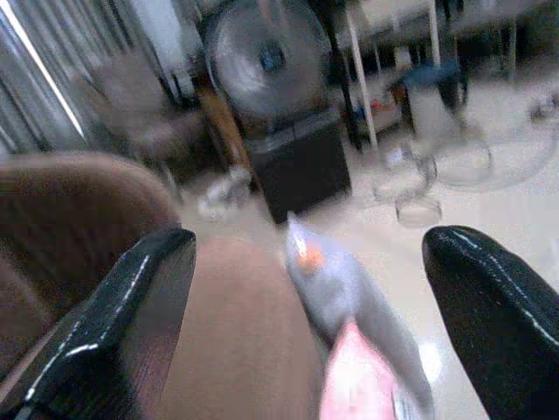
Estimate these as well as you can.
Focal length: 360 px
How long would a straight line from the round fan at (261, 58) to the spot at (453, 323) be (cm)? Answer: approx 131.5 centimeters
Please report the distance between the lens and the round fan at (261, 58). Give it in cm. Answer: It's roughly 127.3 centimeters from the lens.
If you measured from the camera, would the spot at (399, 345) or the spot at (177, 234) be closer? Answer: The spot at (177, 234), I think.
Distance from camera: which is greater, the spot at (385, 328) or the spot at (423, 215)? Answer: That would be the spot at (423, 215).
